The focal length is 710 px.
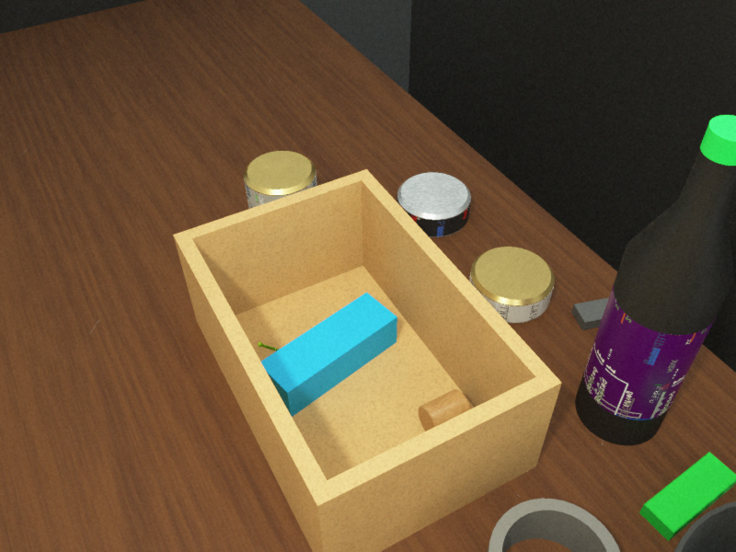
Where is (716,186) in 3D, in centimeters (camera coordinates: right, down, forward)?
(22.0, -5.7, 44.9)

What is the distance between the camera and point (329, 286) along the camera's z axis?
2.487 ft

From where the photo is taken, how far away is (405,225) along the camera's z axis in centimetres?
64.9

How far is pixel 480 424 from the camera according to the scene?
50.0 cm

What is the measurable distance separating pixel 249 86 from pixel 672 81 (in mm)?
622

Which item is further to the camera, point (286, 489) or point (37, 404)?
point (37, 404)

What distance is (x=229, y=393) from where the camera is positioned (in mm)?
666

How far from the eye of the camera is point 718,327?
1.135 meters

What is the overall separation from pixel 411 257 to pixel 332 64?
1.805ft

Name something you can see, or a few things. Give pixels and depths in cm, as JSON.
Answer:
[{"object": "can", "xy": [435, 202], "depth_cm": 80.5}, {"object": "block", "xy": [688, 496], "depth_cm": 57.0}, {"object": "bottle", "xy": [663, 301], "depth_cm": 49.7}]

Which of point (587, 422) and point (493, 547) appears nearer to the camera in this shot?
point (493, 547)

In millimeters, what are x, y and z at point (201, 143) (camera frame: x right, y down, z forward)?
(-223, -177, 952)

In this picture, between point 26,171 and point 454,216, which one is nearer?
point 454,216

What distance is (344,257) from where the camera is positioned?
75.6 centimetres

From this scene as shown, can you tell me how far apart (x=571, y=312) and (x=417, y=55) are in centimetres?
107.0

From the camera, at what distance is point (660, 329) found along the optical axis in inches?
20.29

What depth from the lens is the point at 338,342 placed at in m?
0.654

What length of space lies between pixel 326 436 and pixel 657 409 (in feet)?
0.921
